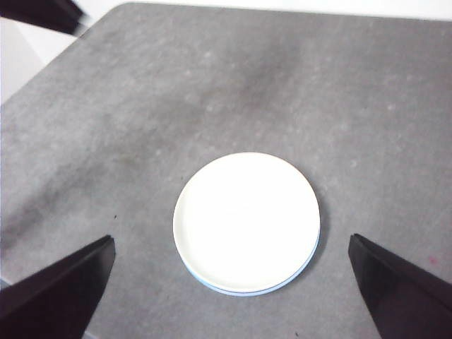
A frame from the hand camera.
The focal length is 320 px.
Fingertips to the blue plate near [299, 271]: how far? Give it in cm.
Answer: approx 30.4 cm
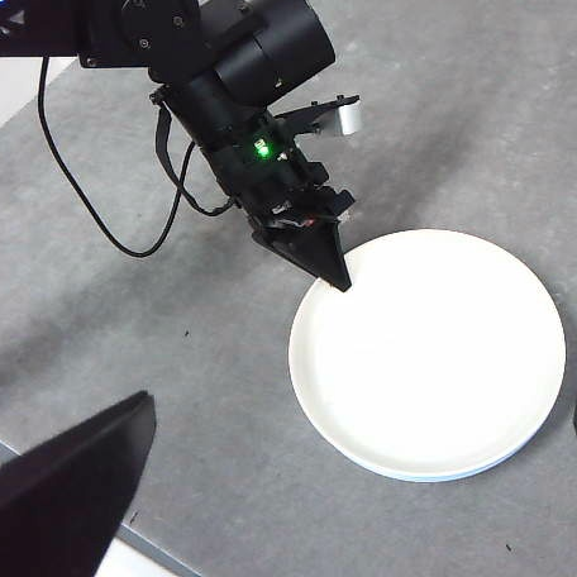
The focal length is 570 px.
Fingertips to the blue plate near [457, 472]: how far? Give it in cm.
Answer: approx 28.8 cm
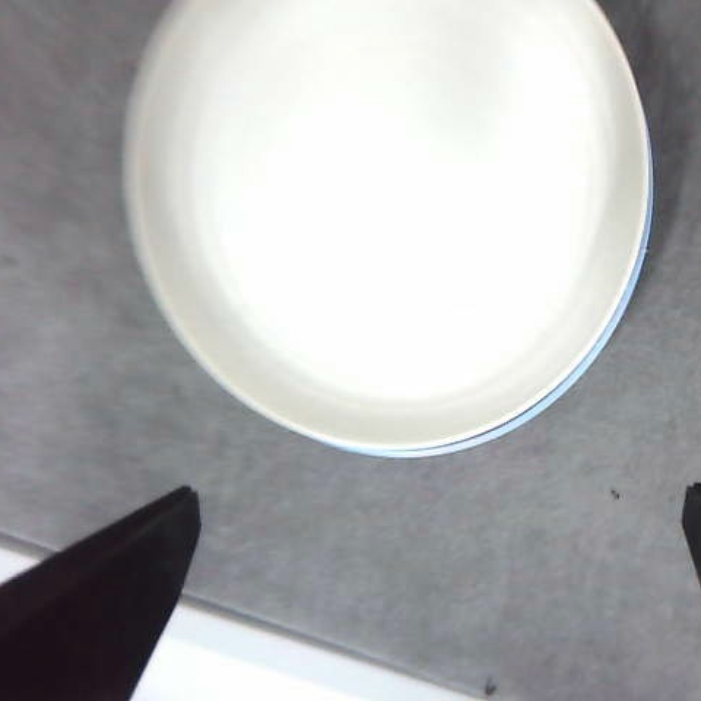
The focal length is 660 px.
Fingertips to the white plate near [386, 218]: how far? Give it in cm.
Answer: approx 17.8 cm
